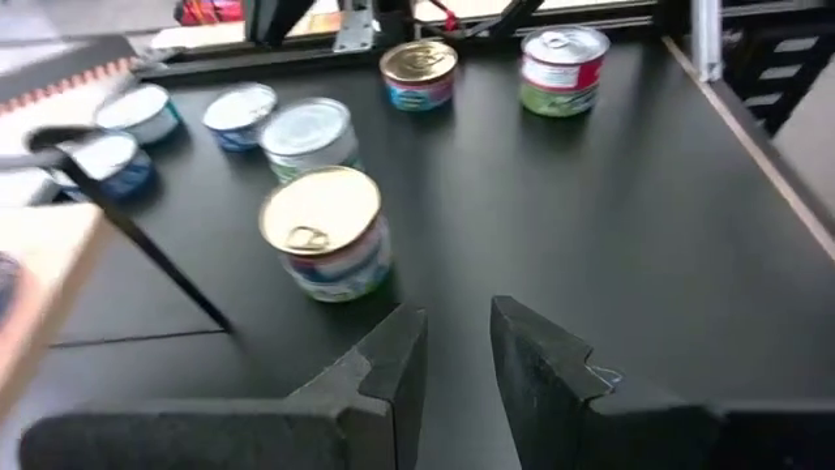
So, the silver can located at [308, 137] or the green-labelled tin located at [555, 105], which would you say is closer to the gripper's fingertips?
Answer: silver can
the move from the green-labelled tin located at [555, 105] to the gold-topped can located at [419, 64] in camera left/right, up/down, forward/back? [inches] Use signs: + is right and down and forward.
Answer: -5.7, -2.2, 1.2
